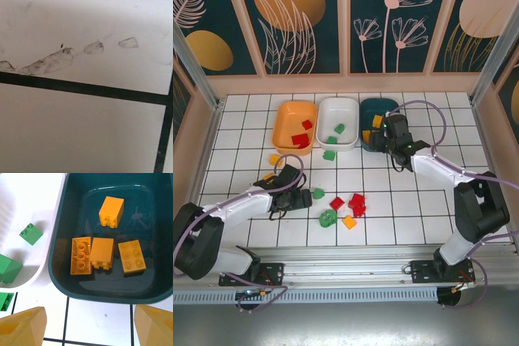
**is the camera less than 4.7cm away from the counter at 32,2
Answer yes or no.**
no

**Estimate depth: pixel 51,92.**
10cm

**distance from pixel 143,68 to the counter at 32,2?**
5cm

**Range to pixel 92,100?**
11cm

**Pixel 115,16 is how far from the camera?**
11cm

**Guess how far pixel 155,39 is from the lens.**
11cm

